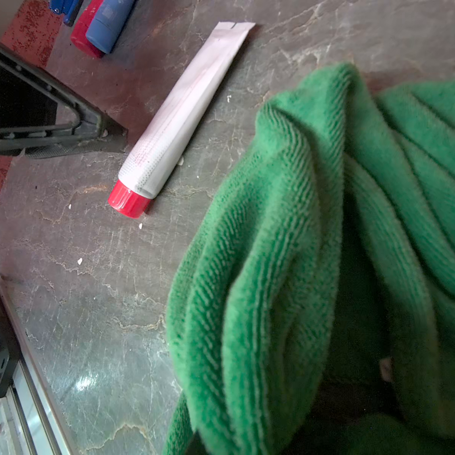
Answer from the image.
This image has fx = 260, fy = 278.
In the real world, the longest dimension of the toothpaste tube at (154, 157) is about one hundred sixty-six millimetres.
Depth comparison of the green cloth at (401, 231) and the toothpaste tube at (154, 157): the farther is the toothpaste tube.
